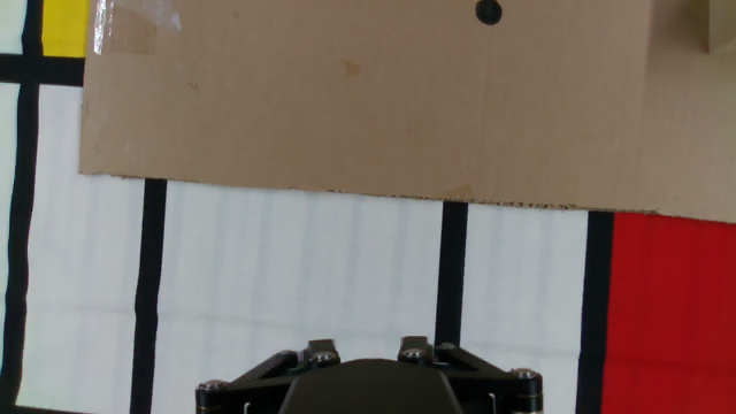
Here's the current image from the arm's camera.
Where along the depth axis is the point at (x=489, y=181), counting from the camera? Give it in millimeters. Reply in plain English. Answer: Measured from the camera, the point at (x=489, y=181) is 436 mm away.
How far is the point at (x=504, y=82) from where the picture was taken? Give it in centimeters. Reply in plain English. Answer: From the viewpoint of this photo, the point at (x=504, y=82) is 43.5 cm away.
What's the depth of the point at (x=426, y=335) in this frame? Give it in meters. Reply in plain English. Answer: Measured from the camera, the point at (x=426, y=335) is 0.442 m away.
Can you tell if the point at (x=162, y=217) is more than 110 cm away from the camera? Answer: no
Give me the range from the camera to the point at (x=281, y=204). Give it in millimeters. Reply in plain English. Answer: Measured from the camera, the point at (x=281, y=204) is 452 mm away.
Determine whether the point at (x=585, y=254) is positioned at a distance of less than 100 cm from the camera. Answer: yes
